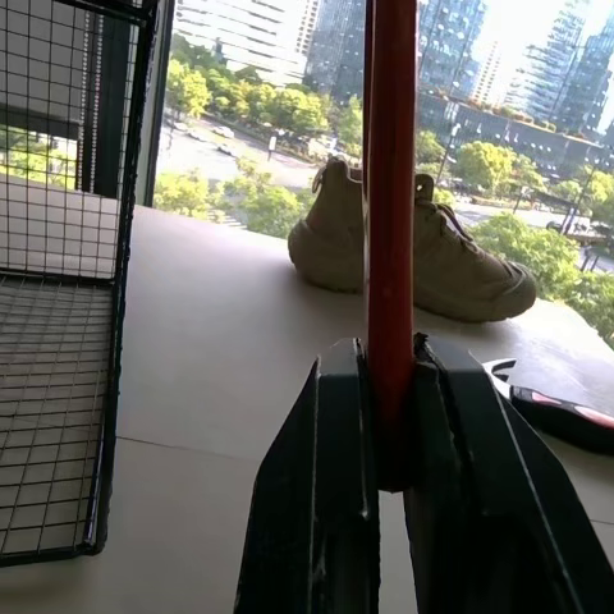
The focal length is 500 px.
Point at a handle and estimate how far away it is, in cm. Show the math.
Location: (589, 429)
Opposite edges: (579, 447), (594, 410)
Size in the image = √((594 − 579)² + (447 − 410)²) = 40 px
Real size ≈ 3.0 cm
Distance = focal length × real size / size in the image = 500 × 3.0 / 40 = 37.5 cm
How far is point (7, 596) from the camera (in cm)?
17.9
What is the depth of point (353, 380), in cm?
7.6
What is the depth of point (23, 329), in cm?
32.3
